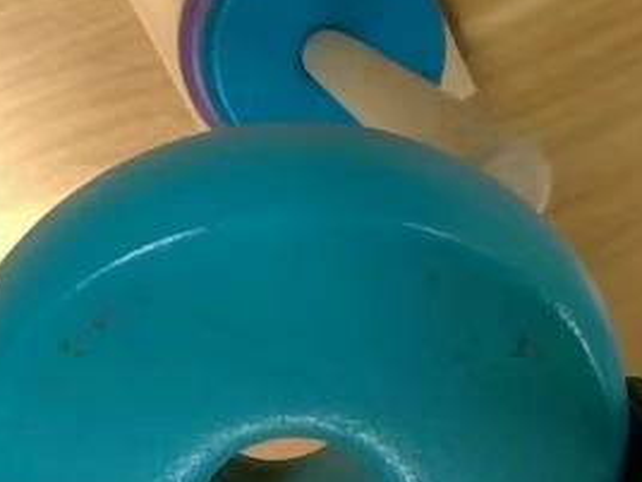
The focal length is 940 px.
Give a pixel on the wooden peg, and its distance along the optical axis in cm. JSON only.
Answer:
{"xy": [413, 99], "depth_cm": 16.0}

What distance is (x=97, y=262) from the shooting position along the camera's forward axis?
71mm

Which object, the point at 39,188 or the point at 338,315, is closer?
the point at 338,315

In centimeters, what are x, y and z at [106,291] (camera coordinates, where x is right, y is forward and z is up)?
(-1.6, 7.1, -0.4)

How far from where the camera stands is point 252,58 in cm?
24.9

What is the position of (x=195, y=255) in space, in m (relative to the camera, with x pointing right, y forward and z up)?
(-0.010, 0.071, -0.001)

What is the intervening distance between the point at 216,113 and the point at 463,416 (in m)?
0.190

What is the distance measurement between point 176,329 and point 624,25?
0.287 metres

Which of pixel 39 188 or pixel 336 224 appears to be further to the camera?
pixel 39 188

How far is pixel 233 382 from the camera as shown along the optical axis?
0.075m

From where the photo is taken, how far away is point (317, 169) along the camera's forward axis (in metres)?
0.075

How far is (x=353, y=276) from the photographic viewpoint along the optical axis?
0.240ft

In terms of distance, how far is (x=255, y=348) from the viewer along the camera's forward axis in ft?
0.244

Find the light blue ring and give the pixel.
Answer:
(286,274)

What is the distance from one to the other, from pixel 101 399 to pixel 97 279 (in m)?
0.010

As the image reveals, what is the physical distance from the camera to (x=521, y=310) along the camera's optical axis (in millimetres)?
76

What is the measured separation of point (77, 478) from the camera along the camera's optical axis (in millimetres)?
77

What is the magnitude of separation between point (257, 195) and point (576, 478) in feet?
0.119
